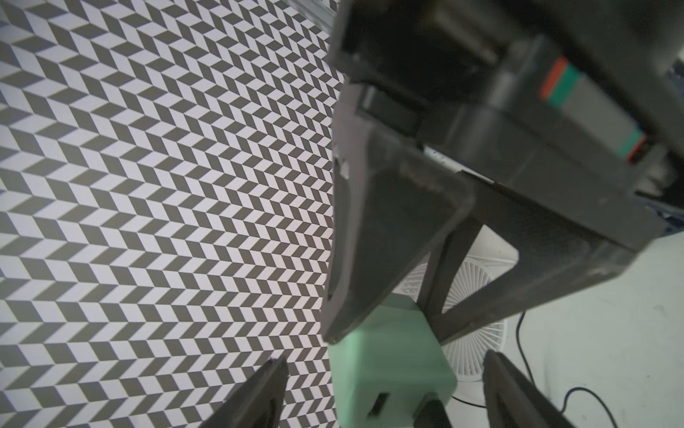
<question>how far the spot at column 616, row 344 from the spot at column 256, row 307
(in cm) Reply in plain English.</question>
<answer>About 50.0 cm, straight-line.</answer>
<question>Which of the two, the spot at column 254, row 395 or the spot at column 599, row 331, is further from the camera? Reply in plain English.</question>
<answer>The spot at column 599, row 331 lies farther out.</answer>
<question>What's the z-distance of the spot at column 256, row 307 from the camera? (in cm) Reply in plain English.</question>
<answer>Roughly 45.8 cm from the viewpoint.</answer>
<question>Roughly how much farther back than the spot at column 616, row 344 is the spot at column 151, row 37? (in cm) Reply in plain English.</question>
<answer>My estimate is 15.4 cm.</answer>
<question>Give me the range from the camera to the spot at column 637, row 388. (in cm) Reply in plain English.</question>
<answer>Around 21.3 cm.</answer>
